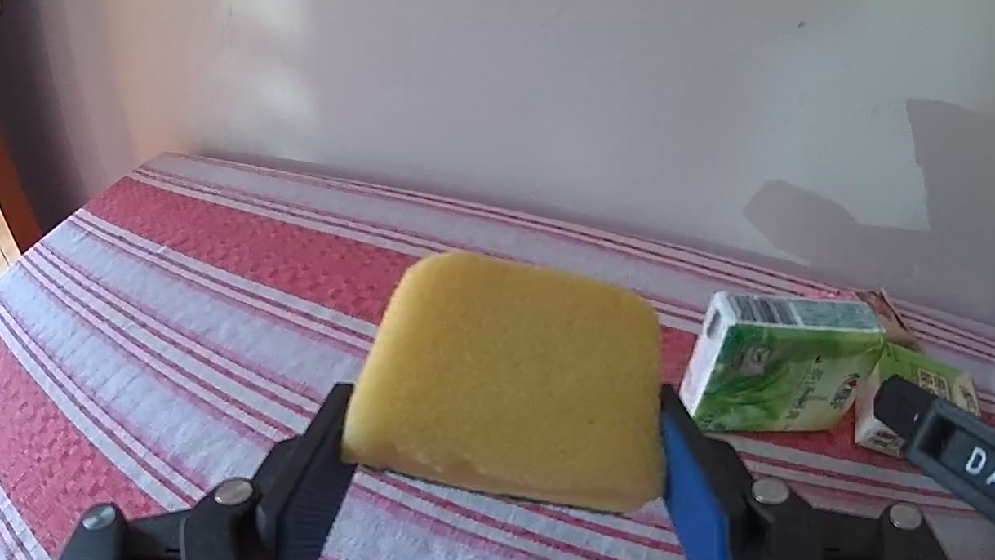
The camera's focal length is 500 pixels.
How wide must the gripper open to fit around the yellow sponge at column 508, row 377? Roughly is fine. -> 6 cm, roughly.
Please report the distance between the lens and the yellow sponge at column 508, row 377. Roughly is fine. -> Depth: 10 cm.
